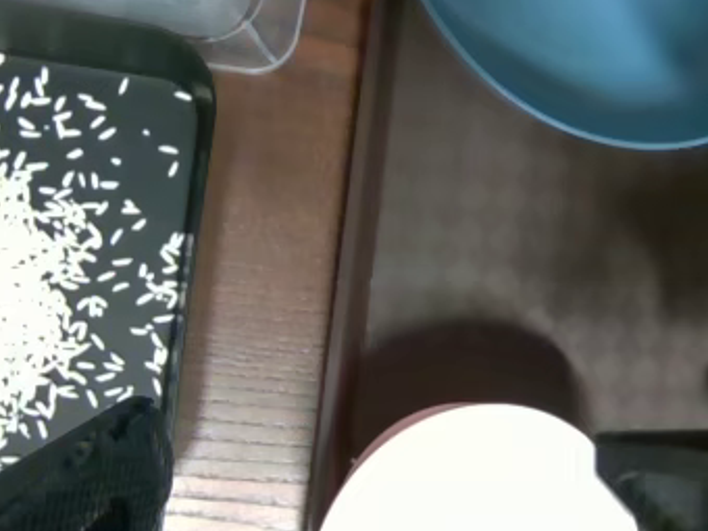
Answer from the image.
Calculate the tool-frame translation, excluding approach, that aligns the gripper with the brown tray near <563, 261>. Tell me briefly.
Go 4.9 centimeters right and 8.6 centimeters down.

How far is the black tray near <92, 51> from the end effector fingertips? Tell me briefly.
The black tray near <92, 51> is 22.0 centimeters away.

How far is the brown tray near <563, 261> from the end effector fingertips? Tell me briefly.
The brown tray near <563, 261> is 20.7 centimeters away.

